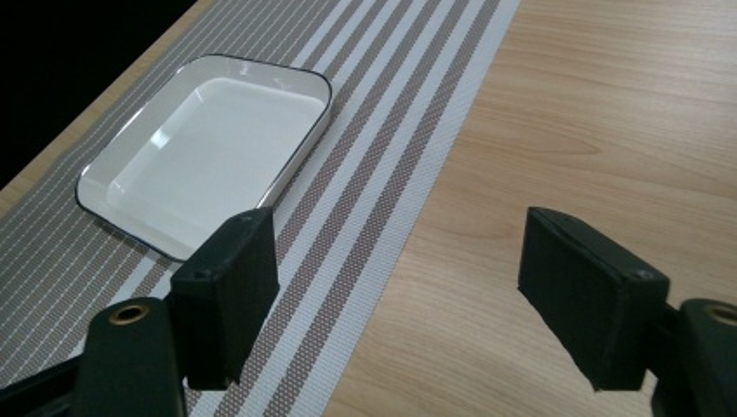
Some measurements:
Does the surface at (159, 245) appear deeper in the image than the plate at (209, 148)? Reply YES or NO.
NO
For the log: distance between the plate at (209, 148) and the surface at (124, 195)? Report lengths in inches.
around 2.7 in
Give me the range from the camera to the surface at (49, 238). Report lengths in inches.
around 10.4 in
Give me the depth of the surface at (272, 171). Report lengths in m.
around 0.246 m
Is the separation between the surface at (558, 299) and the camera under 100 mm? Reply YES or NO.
YES
